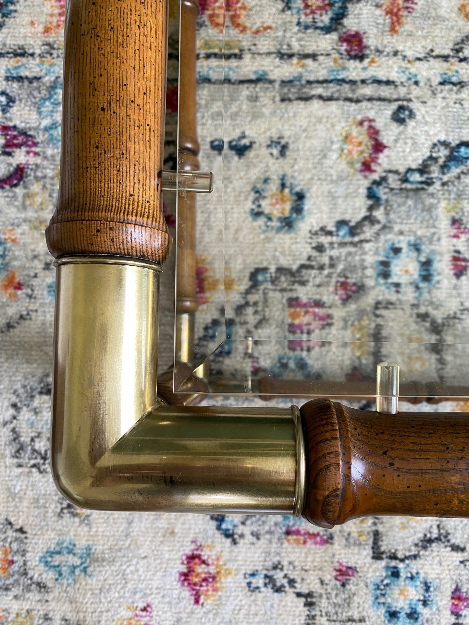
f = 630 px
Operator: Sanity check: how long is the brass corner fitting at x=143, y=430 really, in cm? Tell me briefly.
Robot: Looks like 17.3 centimeters.
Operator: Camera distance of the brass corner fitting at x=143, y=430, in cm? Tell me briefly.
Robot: Estimated at 32.0 centimeters.
